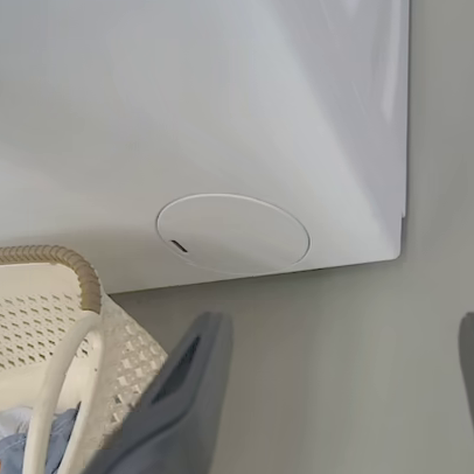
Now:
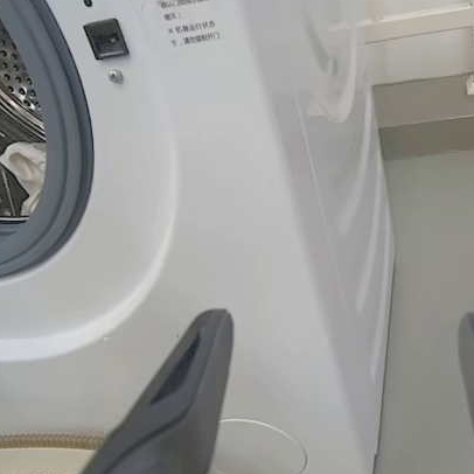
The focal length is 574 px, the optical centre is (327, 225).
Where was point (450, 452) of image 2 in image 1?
out of view
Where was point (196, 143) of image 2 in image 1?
out of view
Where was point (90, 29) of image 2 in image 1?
out of view
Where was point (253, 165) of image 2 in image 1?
out of view
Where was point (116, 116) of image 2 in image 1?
out of view
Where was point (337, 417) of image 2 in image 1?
[335, 176]
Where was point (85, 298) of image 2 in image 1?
out of view
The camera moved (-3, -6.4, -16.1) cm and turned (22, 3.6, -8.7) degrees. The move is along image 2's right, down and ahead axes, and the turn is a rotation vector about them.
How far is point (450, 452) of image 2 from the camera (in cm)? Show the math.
In image 1: out of view, so can't triangulate
Depth ≈ 55.5 cm
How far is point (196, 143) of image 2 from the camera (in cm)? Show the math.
In image 1: out of view, so can't triangulate
Depth ≈ 34.1 cm
